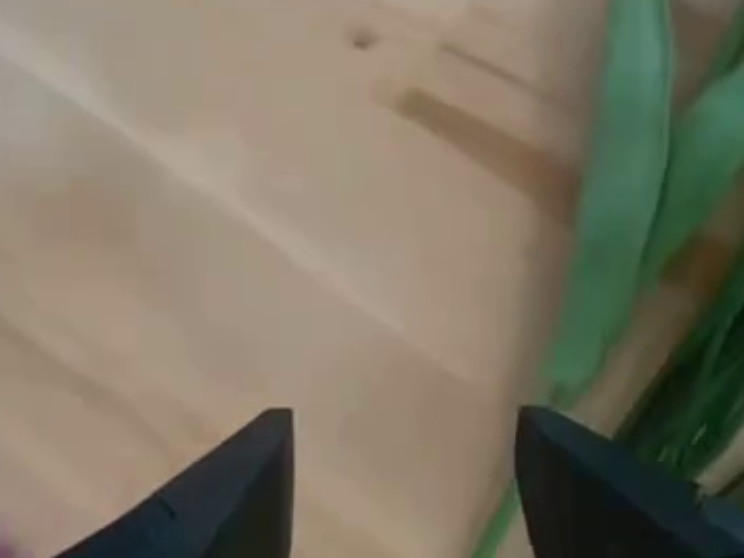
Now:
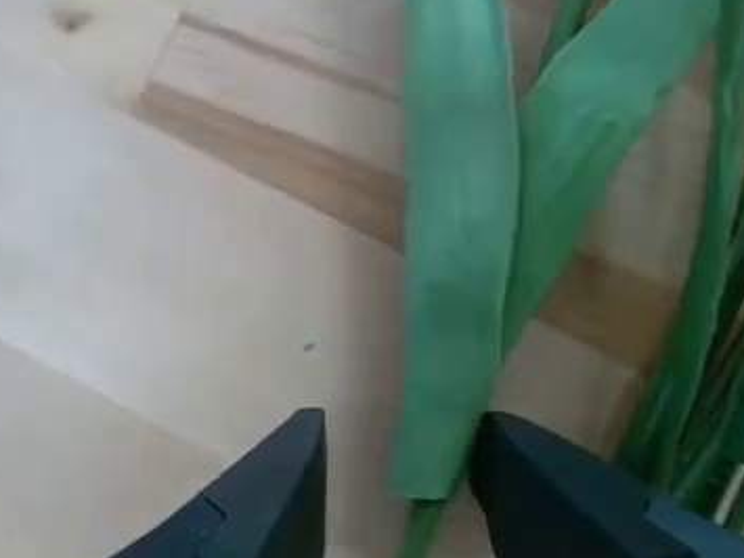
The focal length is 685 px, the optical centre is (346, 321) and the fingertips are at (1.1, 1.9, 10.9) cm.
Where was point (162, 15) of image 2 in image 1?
[426, 42]
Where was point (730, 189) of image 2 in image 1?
out of view
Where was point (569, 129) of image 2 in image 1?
[705, 144]
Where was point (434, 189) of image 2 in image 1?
[602, 181]
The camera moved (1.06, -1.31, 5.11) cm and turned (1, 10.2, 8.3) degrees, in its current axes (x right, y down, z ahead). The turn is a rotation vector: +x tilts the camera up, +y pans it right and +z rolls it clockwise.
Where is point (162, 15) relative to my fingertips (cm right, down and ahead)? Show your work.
In image 1: (426, 42)
Lens distortion: small
Without the rotation = (426, 42) rotated by (-1, -10.2, -8.3) degrees = (264, 56)
Disparity in x = 264 - 162 = 102 px
Pixels from centre = 264 - 346 = -82 px
Depth = (focal length * move right - pixels from centre * move ahead) / disparity = (685 * 1.06 - (-82) * 5.11) / 102 = (726.1 - (-419.02)) / 102 = 1145.12 / 102 = 11.2 cm
Right of the camera = (x - centre x) * depth / focal length = (162 - 346) * 11.2 / 685 = -3.0 cm
Down from the camera = (y - centre y) * depth / focal length = (15 - 321) * 11.2 / 685 = -5.0 cm
Offset = (right, down, depth) - fingertips = (-3.0, -5.0, 11.2) - (1.1, 1.9, 10.9) = (-4.1, -6.9, 0.3) cm
Is that point where the fingertips would close? no
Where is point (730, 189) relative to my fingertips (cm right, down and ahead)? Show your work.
In image 1: out of view, so can't triangulate
Estimated depth: about 9.3 cm
Right of the camera = (x - centre x) * depth / focal length = (730 - 346) * 9.3 / 685 = 5.2 cm
Down from the camera = (y - centre y) * depth / focal length = (189 - 321) * 9.3 / 685 = -1.8 cm
Offset = (right, down, depth) - fingertips = (5.2, -1.8, 9.3) - (1.1, 1.9, 10.9) = (4.1, -3.7, -1.6) cm
Is that point where the fingertips would close? no
